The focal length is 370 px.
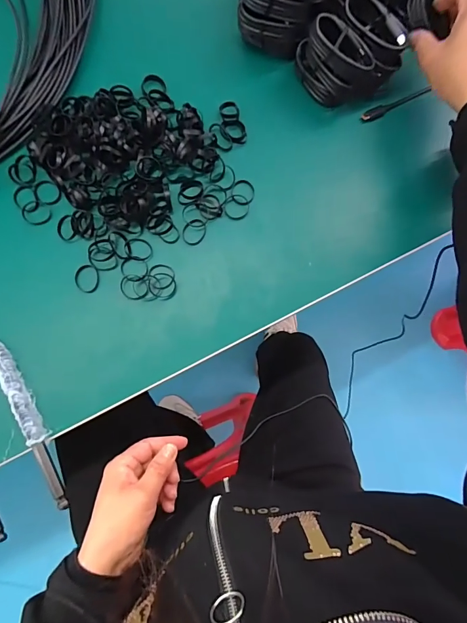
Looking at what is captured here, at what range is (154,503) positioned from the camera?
33.8cm

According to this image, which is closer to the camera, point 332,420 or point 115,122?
point 115,122

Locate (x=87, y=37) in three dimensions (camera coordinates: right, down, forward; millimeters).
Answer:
(-163, -305, 424)

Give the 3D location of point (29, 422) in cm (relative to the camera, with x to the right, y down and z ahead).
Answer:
(-19.2, 10.5, 35.0)

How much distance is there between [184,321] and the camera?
378 mm

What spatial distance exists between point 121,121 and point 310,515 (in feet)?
1.332

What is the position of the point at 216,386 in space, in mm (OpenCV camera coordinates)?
(-45, 204, 1001)

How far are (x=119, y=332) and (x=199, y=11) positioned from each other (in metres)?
0.384

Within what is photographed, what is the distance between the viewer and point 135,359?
14.68 inches

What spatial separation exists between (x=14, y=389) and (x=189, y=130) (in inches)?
12.43

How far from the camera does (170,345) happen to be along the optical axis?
0.372 metres

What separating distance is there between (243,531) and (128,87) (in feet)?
1.473

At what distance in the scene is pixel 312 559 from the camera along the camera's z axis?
0.750 ft

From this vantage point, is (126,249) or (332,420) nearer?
(126,249)

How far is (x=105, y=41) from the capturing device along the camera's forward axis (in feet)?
1.403

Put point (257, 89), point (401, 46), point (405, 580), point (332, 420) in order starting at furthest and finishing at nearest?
point (332, 420) → point (257, 89) → point (401, 46) → point (405, 580)

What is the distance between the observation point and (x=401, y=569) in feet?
0.677

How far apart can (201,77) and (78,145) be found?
16.1 centimetres

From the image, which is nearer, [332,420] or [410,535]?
[410,535]

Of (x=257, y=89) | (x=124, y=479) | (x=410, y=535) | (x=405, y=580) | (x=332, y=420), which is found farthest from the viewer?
(x=332, y=420)

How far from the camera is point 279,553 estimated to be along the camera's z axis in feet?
0.782

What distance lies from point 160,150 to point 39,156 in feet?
0.401

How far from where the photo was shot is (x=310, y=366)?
26.20 inches
